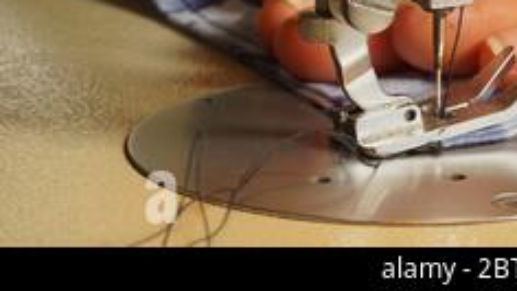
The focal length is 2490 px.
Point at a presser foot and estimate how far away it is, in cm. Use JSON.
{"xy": [450, 119], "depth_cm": 36.2}
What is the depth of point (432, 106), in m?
0.36
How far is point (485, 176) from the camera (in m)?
0.35
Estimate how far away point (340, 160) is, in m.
0.36
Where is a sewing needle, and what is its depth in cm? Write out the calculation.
Position in the image: (439, 62)
Opposite edges: (439, 12), (439, 117)
Size in the image = 117 - 12 = 105 px
Physical size ≈ 1.5 cm
Distance from the camera = focal length · physical size / size in the image = 2490 · 1.5 / 105 = 35.6 cm
